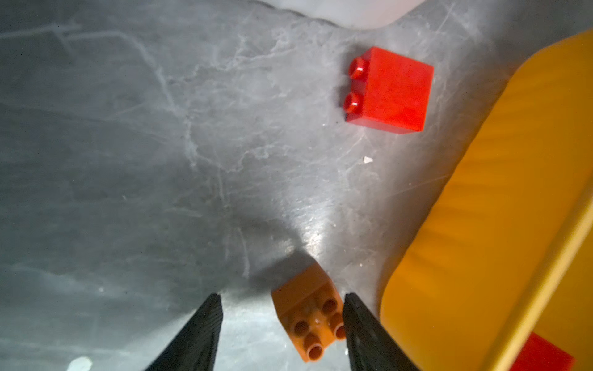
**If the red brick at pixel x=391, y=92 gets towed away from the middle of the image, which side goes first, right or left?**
Right.

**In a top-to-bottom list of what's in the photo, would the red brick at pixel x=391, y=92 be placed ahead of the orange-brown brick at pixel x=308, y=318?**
Yes.

